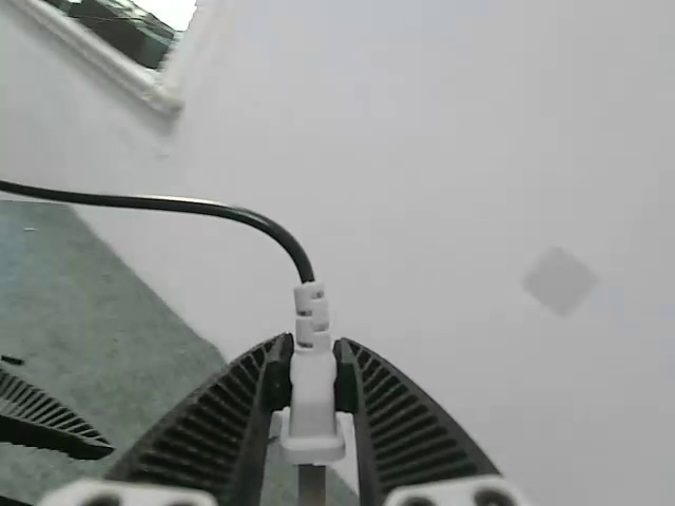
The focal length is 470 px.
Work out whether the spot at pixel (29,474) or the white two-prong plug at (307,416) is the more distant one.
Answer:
The spot at pixel (29,474) is deeper.
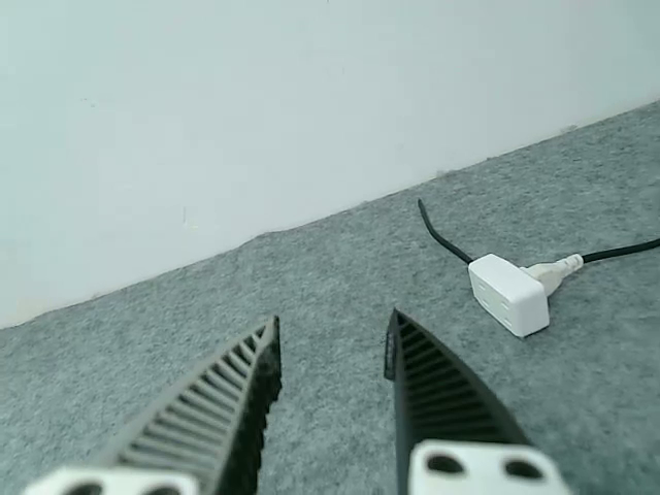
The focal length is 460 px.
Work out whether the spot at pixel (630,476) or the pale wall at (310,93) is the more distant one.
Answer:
The pale wall at (310,93) is deeper.
